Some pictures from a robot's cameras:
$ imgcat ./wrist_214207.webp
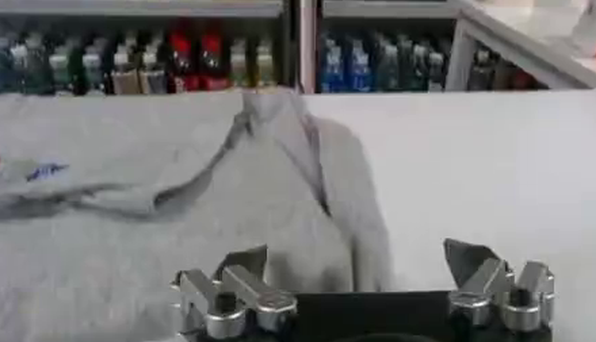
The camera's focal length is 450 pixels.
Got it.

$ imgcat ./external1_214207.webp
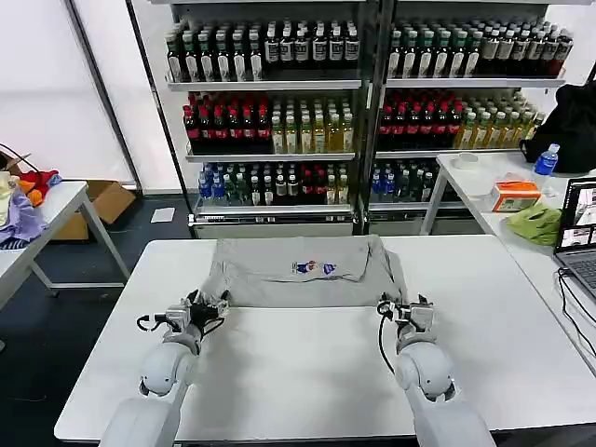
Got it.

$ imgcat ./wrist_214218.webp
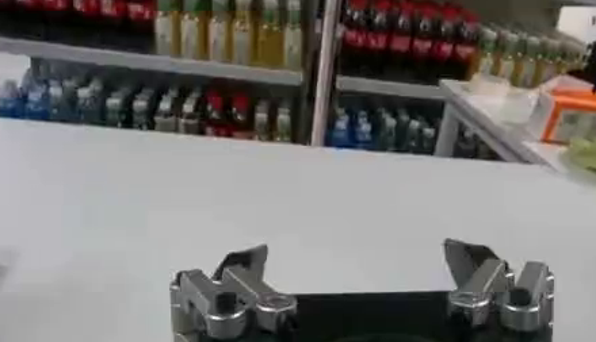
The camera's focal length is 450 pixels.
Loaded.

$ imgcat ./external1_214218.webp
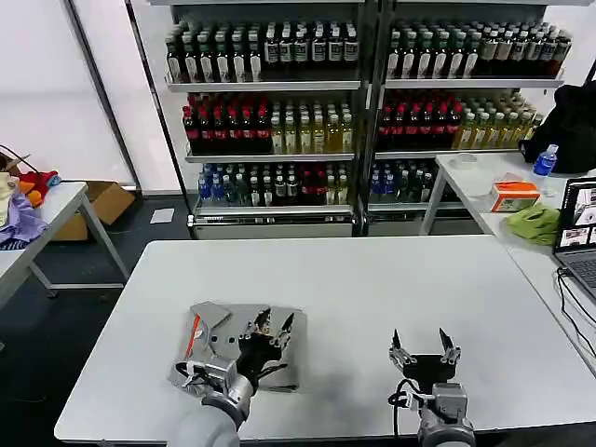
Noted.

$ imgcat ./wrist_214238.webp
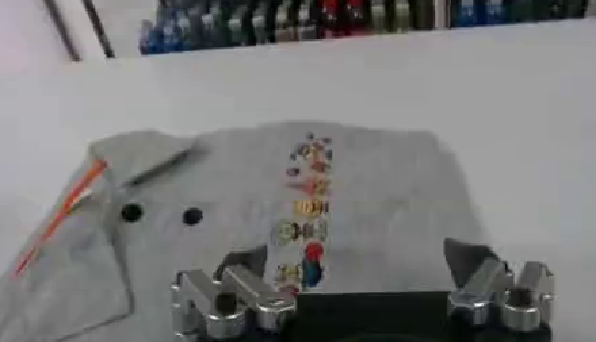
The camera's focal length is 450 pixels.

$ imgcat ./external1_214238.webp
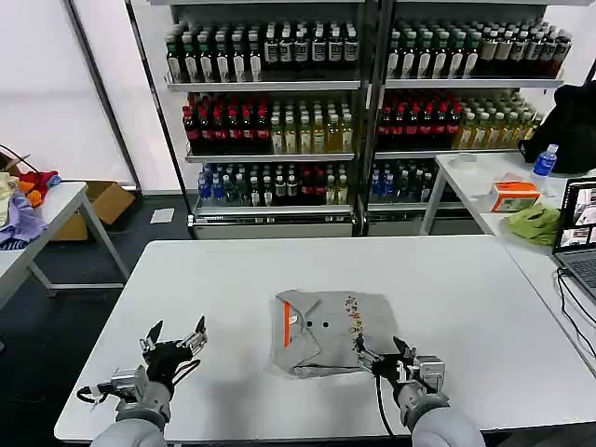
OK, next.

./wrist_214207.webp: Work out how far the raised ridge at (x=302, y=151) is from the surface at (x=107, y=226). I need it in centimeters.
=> 14.9 centimetres.
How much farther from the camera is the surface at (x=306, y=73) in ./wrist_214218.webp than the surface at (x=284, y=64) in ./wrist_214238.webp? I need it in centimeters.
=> 77.1 centimetres.
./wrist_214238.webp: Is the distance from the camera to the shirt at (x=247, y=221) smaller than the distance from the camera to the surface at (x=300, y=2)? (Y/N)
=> Y.
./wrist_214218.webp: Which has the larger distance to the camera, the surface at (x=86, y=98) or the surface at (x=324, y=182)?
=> The surface at (x=86, y=98).
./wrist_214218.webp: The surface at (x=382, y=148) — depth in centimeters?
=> 145.9 centimetres.
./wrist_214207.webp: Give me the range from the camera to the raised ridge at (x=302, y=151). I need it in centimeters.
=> 36.1 centimetres.
